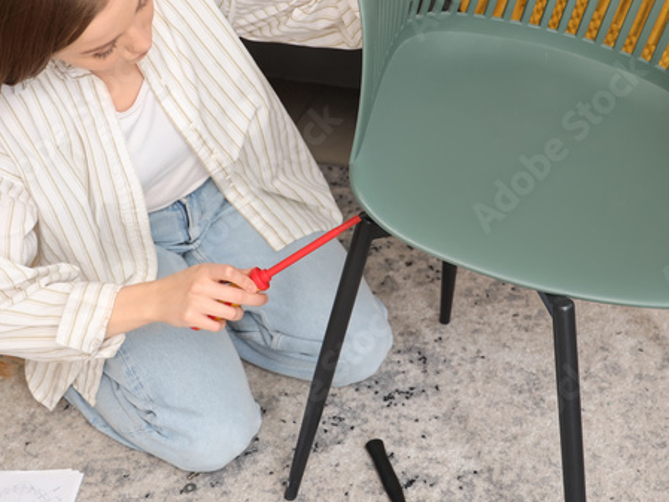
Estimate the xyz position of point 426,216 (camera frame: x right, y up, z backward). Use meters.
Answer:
(0.10, 0.04, -1.20)

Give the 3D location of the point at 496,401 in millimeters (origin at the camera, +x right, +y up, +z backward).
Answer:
(235, -217, -1666)

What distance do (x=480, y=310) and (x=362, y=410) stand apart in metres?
0.27

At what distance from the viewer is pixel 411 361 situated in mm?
1738

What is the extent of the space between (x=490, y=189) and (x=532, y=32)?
33 cm

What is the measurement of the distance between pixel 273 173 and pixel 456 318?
395 mm

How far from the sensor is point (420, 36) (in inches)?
57.5

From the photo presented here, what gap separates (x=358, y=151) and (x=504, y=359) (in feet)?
2.00

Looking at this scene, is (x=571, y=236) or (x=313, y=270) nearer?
(x=571, y=236)

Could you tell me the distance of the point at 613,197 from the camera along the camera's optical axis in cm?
125

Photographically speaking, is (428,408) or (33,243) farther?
(428,408)

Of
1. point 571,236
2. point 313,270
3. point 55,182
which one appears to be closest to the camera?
point 571,236

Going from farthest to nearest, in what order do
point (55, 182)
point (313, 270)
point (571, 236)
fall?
point (313, 270), point (55, 182), point (571, 236)

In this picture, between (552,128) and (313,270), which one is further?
(313,270)

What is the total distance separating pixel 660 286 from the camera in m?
1.14

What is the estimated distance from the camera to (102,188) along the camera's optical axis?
1459 mm

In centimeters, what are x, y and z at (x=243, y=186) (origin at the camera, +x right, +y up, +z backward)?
(-12, 9, -159)

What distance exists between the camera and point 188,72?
1466mm

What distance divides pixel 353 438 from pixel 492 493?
212mm

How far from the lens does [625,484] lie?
1541 mm

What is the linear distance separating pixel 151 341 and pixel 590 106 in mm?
668

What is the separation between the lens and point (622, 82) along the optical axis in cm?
141

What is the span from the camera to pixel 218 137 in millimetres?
1535
